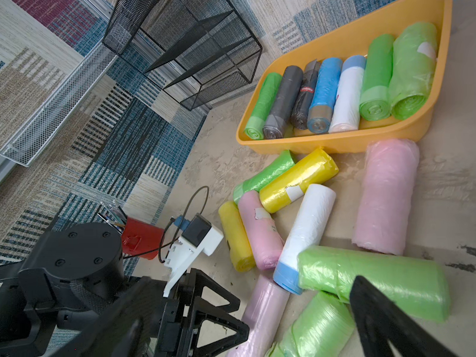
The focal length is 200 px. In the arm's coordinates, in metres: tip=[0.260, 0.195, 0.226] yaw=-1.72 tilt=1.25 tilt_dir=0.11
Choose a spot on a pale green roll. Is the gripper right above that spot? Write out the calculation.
Pale green roll: pixel (319, 332)
Spot straight below the gripper: (371, 331)
Offset right in the image ~ -0.042 m
Offset up in the image ~ -0.001 m
Image right, in the arm's axes = (cos(yaw), sin(yaw)) = (cos(-1.72), sin(-1.72)) = (-0.149, -0.989)
Image up, in the arm's axes = (-sin(yaw), cos(yaw)) = (0.989, -0.149)
Move = offset right * image right + offset up * image up = -0.042 * (-0.149, -0.989) + (-0.001) * (0.989, -0.149) = (0.005, 0.042) m
Goal = tip + move = (0.260, 0.195) + (0.005, 0.042) = (0.265, 0.237) m
Length of the move = sqrt(0.005**2 + 0.042**2) = 0.042 m
Lined up (within 0.02 m)? 0.042 >= 0.02, so no
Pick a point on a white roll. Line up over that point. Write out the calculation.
White roll: pixel (305, 234)
Spot straight below the gripper: (371, 331)
Offset right in the image ~ -0.040 m
Offset up in the image ~ 0.104 m
Image right, in the arm's axes = (cos(yaw), sin(yaw)) = (cos(-1.72), sin(-1.72)) = (-0.149, -0.989)
Image up, in the arm's axes = (-sin(yaw), cos(yaw)) = (0.989, -0.149)
Move = offset right * image right + offset up * image up = -0.040 * (-0.149, -0.989) + 0.104 * (0.989, -0.149) = (0.109, 0.024) m
Goal = tip + move = (0.260, 0.195) + (0.109, 0.024) = (0.369, 0.219) m
Length of the move = sqrt(0.109**2 + 0.024**2) = 0.112 m
Already lined up (within 0.02 m)? 0.112 >= 0.02, so no
